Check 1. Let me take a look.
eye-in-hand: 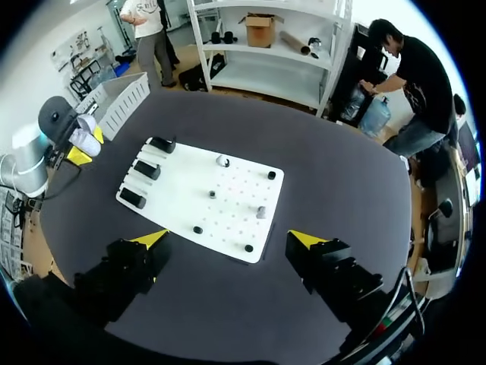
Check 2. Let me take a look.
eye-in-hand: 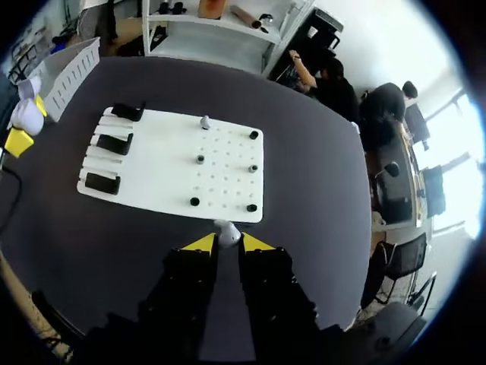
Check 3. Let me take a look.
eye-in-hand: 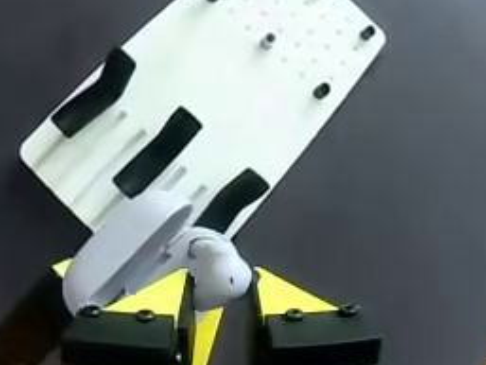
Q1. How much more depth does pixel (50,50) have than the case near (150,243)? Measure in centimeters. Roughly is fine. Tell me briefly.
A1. About 17 centimeters.

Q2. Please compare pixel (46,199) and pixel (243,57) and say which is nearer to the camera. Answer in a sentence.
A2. Pixel (46,199) is closer.

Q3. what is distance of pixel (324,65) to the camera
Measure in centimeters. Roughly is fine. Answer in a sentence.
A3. It's roughly 33 centimeters from the lens.

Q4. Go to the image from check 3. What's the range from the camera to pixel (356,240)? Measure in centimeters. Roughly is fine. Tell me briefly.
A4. 32 centimeters.

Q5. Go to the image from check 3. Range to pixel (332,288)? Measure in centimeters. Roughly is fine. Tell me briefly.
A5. 31 centimeters from the camera.

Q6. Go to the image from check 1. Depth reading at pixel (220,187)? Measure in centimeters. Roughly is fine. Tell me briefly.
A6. Around 26 centimeters.

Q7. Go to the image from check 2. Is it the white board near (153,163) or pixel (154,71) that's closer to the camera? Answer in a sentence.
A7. It's the white board near (153,163).

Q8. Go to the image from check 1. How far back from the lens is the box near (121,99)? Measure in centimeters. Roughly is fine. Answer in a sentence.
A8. It's roughly 33 centimeters from the lens.

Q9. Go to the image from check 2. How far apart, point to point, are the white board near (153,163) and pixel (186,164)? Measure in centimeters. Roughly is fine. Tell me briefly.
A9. Looks like 5 centimeters.

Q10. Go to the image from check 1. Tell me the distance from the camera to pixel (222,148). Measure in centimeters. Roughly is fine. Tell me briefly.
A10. Maybe 30 centimeters.

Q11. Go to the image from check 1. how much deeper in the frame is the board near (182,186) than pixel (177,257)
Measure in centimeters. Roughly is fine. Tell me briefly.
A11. Looks like 5 centimeters.

